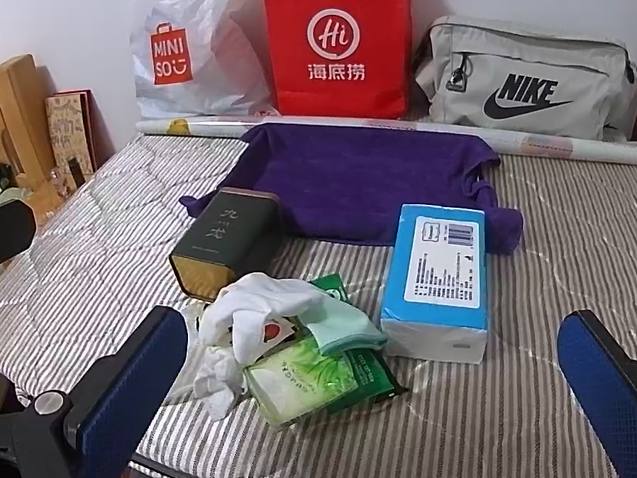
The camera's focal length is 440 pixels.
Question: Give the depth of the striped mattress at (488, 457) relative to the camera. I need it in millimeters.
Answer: 291

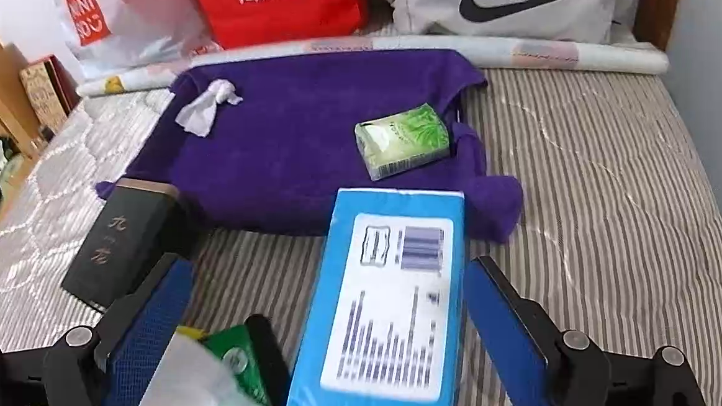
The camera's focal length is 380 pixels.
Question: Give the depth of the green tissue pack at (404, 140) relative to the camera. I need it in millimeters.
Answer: 327

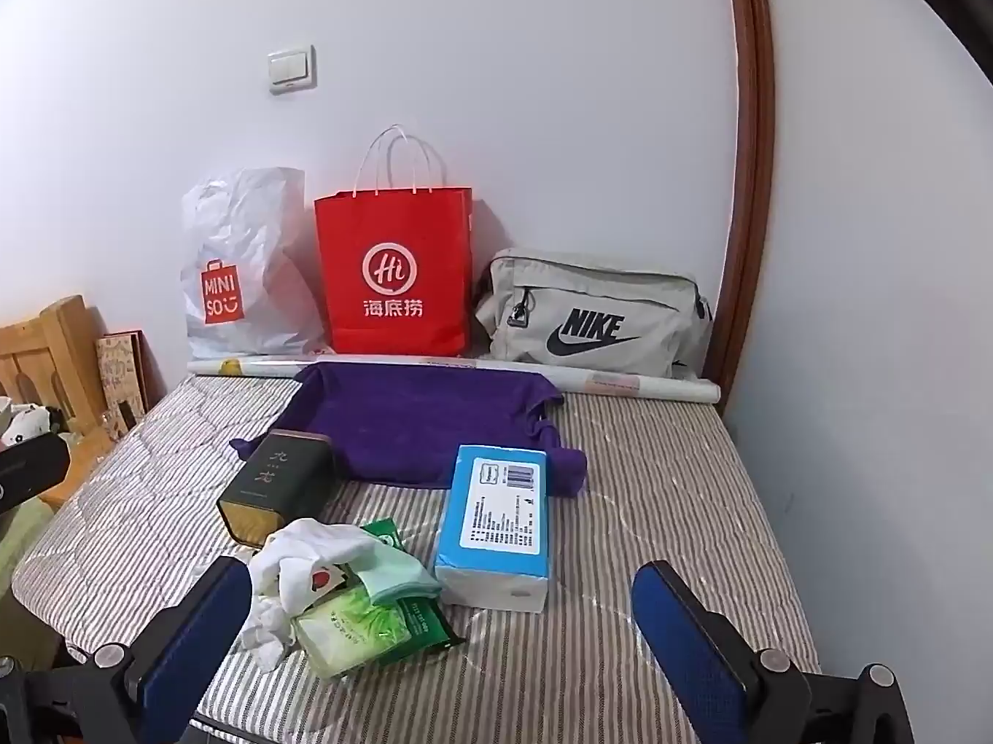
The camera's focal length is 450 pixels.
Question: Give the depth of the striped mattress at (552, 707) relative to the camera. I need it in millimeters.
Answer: 288

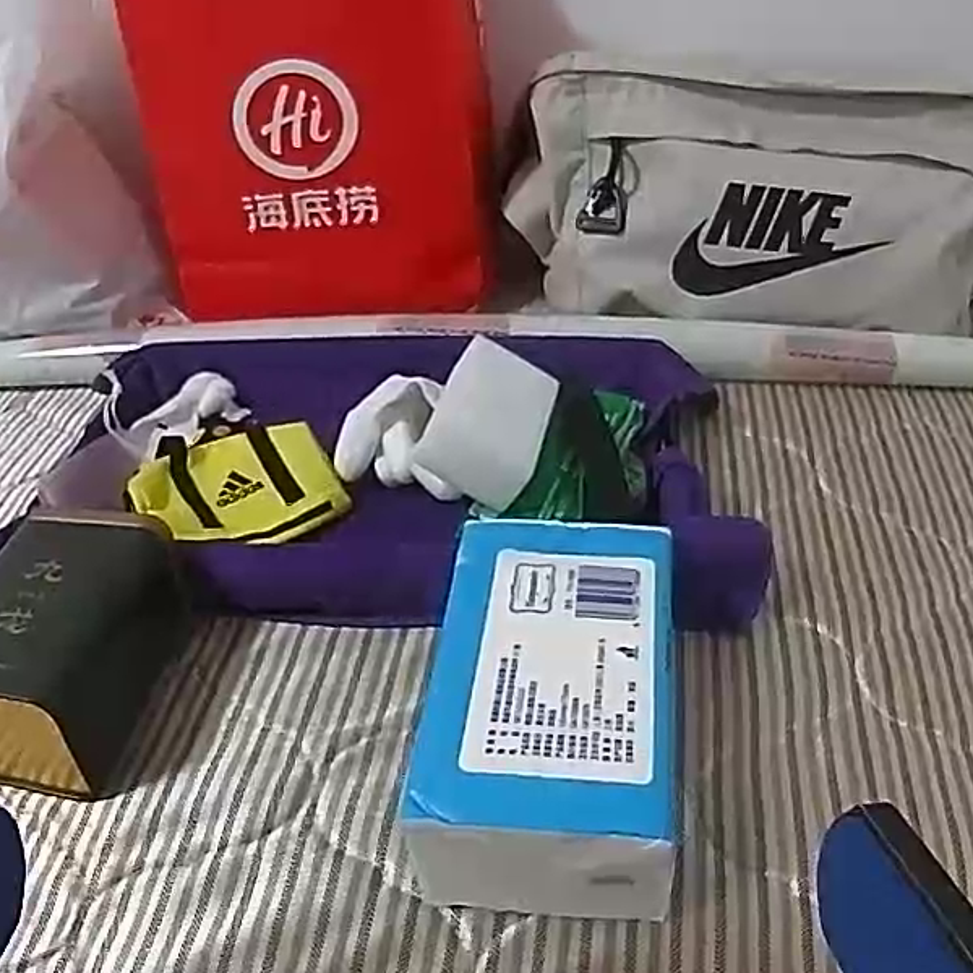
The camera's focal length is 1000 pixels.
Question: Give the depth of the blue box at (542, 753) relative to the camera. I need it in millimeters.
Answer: 324

